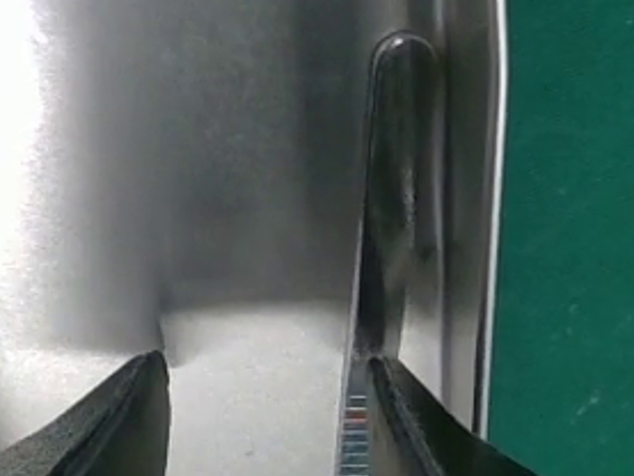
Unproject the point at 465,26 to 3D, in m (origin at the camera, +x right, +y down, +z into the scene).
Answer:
(0.020, -0.029, 0.124)

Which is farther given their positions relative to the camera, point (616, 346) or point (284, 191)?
point (616, 346)

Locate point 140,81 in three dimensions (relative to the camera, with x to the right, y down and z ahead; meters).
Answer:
(-0.025, -0.022, 0.127)

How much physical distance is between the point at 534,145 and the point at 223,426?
75mm

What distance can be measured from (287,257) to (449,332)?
3.2 centimetres

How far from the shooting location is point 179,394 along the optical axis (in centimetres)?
15.9

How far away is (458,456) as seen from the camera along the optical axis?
98 mm

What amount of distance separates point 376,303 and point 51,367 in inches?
2.23

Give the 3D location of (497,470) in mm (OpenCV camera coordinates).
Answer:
(19, 24, 94)

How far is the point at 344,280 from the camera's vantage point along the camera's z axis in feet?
0.49

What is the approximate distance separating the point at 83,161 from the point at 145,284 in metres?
0.02

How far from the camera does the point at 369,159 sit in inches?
5.38

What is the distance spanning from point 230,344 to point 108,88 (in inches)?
1.96

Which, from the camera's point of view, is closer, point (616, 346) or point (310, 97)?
point (310, 97)

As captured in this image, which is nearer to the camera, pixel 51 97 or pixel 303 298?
pixel 51 97

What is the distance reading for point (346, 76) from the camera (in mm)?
129

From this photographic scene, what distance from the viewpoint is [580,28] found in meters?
0.13

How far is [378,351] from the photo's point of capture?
157 millimetres

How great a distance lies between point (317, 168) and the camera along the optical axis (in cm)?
13.7

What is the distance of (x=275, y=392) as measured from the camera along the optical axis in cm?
16.1

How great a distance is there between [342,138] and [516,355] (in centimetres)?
5.5
